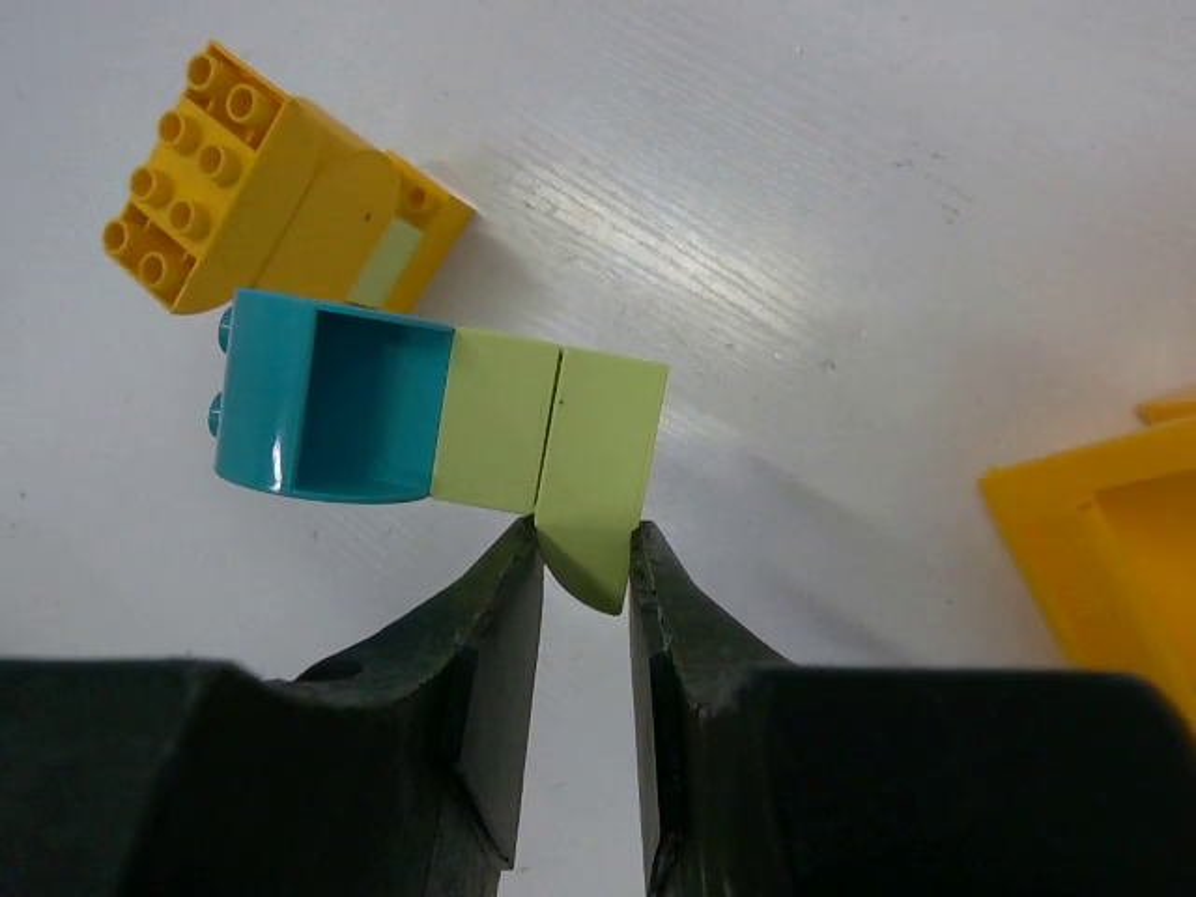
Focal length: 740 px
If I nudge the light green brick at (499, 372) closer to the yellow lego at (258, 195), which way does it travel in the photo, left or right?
Left.
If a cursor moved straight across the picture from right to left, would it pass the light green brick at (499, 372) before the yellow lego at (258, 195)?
Yes.
